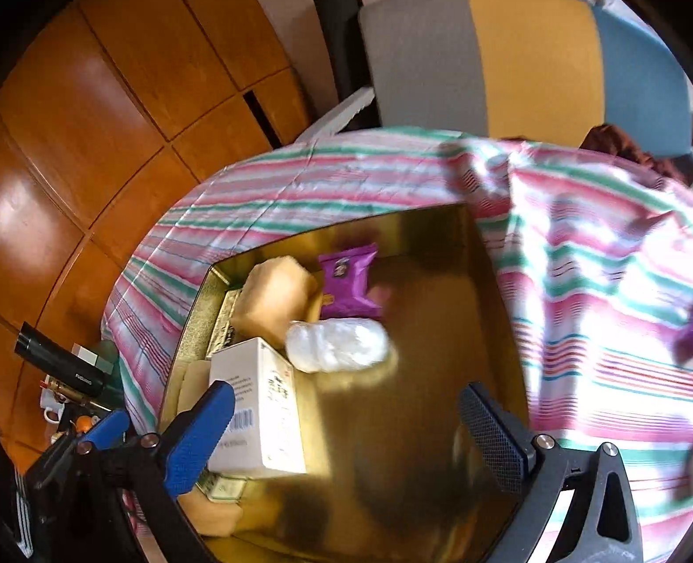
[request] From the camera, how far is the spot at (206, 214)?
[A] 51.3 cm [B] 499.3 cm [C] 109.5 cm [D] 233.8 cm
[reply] [A]
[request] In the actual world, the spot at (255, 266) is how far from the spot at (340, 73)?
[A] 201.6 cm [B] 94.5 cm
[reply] [B]
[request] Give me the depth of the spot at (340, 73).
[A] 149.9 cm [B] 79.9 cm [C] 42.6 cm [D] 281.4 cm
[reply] [B]
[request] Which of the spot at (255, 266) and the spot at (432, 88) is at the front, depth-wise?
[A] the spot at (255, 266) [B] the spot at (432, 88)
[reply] [A]
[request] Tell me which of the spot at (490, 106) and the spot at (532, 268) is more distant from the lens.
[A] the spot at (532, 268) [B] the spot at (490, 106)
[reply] [B]
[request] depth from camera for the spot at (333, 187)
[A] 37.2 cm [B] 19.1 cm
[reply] [A]
